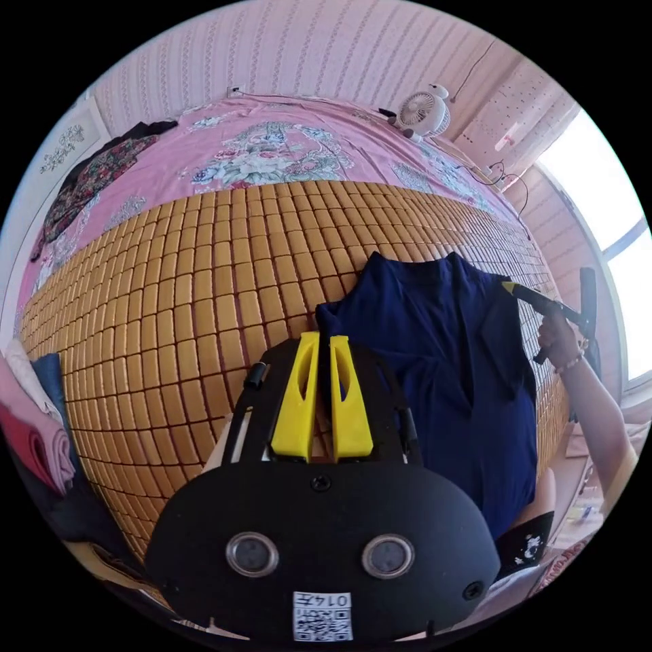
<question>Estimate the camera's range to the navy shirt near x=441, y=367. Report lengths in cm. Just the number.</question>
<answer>21.1</answer>
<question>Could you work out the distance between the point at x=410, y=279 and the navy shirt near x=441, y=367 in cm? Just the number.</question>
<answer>12.0</answer>
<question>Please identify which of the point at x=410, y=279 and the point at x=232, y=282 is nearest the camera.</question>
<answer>point at x=232, y=282</answer>
